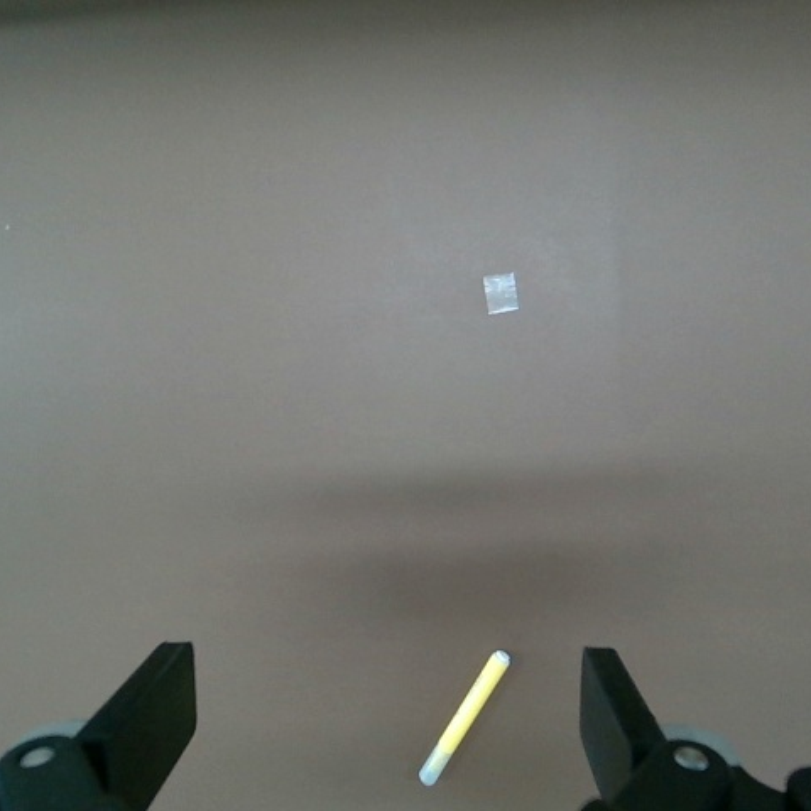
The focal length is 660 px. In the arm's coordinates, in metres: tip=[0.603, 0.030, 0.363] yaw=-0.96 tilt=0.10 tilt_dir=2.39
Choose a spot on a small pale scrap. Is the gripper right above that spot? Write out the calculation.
Small pale scrap: pixel (502, 299)
Where the gripper would land: (463, 440)
Offset right in the image ≈ 0.031 m
Offset up in the image ≈ 0.111 m
Image right, in the arm's axes = (cos(yaw), sin(yaw)) = (cos(-0.96), sin(-0.96)) = (0.574, -0.819)
Image up, in the arm's axes = (-sin(yaw), cos(yaw)) = (0.819, 0.574)
Move = offset right · image right + offset up · image up = 0.031 · (0.574, -0.819) + 0.111 · (0.819, 0.574) = (0.109, 0.038) m
Goal = tip + move = (0.603, 0.030) + (0.109, 0.038) = (0.712, 0.068) m
Distance to move = √(0.109² + 0.038²) = 0.115 m
Lined up (within 0.02 m)? 0.115 ≥ 0.02, so no
